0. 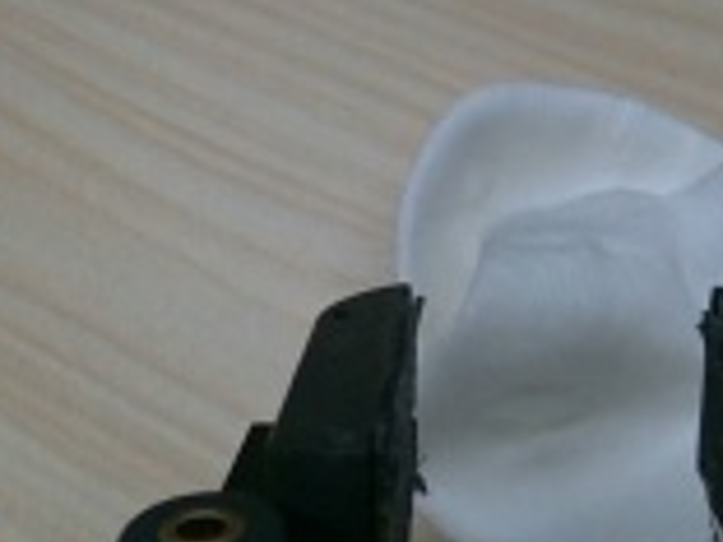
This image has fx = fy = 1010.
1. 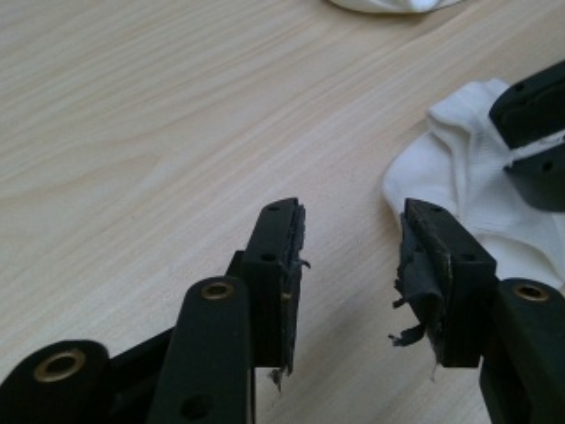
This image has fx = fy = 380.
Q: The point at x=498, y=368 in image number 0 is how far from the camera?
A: The camera is 0.139 meters from the point at x=498, y=368 in image number 0.
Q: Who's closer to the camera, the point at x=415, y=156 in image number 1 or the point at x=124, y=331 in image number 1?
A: The point at x=124, y=331 in image number 1 is closer.
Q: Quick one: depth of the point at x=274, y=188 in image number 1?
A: Around 0.159 meters.
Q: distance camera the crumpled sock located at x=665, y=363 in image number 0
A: It's 0.140 meters away.
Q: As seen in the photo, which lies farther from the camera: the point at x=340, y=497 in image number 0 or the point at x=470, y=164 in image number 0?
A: The point at x=470, y=164 in image number 0, it's more distant.
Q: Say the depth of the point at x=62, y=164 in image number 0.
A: Its depth is about 0.198 meters.
